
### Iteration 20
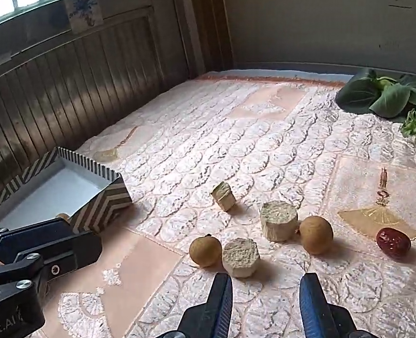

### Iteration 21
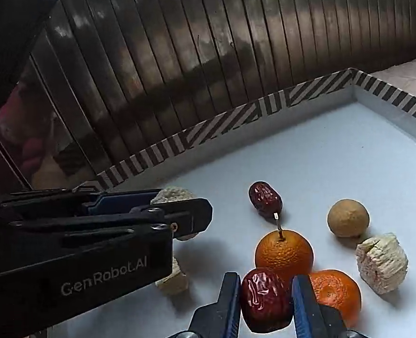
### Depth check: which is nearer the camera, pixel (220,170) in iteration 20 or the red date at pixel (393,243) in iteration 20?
The red date at pixel (393,243) in iteration 20 is closer to the camera.

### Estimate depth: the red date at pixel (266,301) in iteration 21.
Its depth is about 9.9 cm.

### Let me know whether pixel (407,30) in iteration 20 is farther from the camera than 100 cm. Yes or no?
no

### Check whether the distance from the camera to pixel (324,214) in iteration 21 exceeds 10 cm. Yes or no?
yes

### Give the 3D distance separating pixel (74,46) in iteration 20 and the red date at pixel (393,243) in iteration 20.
I get 61.1 cm.

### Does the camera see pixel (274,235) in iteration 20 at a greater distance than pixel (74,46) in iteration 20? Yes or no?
no

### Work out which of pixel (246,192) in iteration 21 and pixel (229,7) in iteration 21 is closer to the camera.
Pixel (246,192) in iteration 21 is in front.

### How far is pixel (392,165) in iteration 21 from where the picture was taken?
19.2 cm or so.

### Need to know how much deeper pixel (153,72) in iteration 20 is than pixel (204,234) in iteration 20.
Around 43.5 cm deeper.

